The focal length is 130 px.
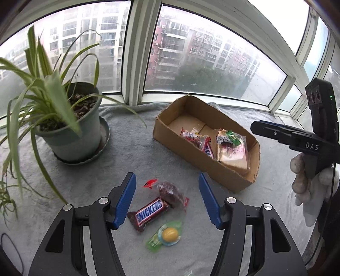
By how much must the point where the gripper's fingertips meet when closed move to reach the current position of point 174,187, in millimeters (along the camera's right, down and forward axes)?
(12, 46, 89)

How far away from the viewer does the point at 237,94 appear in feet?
1.726

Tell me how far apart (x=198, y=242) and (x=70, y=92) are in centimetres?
39.2

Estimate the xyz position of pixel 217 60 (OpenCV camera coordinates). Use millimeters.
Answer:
(173, -279, 368)

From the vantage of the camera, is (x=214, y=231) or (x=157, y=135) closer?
(x=214, y=231)

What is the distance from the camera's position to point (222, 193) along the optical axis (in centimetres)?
8.2

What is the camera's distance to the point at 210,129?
15.05 inches

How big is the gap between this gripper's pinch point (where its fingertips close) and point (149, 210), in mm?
106

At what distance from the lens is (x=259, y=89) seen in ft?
1.776

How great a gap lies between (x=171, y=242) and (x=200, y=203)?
0.328 ft

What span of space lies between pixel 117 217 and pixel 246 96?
0.717 m

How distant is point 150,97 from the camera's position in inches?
15.55

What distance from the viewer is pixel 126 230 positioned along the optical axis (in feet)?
0.577

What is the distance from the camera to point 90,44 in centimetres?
21.6

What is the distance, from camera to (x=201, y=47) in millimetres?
319

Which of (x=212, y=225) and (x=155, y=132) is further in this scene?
(x=155, y=132)

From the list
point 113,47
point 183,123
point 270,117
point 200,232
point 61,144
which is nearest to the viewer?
point 61,144

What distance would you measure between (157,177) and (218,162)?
0.401ft

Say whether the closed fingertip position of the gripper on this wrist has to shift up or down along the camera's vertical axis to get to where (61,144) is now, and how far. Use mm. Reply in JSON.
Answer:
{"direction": "up", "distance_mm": 29}

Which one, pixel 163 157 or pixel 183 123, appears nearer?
pixel 163 157

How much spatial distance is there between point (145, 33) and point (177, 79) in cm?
20.9

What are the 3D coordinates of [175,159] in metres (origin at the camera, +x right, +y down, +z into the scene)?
(0.018, 0.042, 0.291)

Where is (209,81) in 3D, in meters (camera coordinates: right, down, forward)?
(0.157, -0.222, 0.437)

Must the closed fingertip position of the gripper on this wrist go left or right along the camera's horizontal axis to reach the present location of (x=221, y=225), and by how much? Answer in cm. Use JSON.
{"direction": "right", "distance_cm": 3.2}

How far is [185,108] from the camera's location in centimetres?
40.1

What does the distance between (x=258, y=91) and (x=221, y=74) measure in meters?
0.319

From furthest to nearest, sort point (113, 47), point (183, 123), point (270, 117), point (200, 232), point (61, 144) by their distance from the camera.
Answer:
point (270, 117) > point (183, 123) > point (113, 47) > point (200, 232) > point (61, 144)
